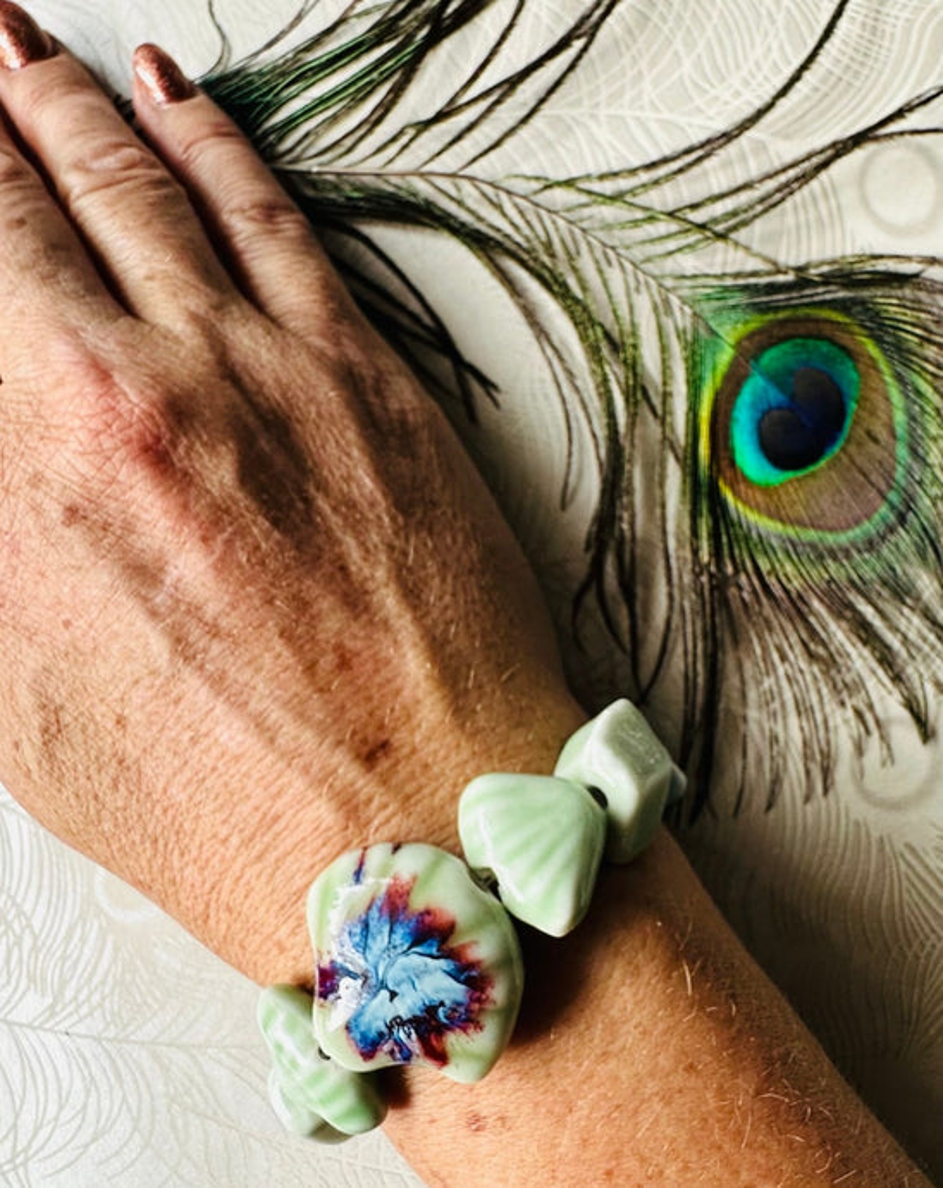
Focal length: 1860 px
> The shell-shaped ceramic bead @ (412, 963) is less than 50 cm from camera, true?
Yes
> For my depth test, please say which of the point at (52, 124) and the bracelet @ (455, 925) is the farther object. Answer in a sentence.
Between the point at (52, 124) and the bracelet @ (455, 925), the one lying at greater depth is the point at (52, 124).
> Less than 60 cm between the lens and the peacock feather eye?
Yes
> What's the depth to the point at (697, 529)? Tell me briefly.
The point at (697, 529) is at a depth of 33.0 cm.
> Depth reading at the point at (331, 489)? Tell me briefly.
The point at (331, 489) sits 31.5 cm from the camera.
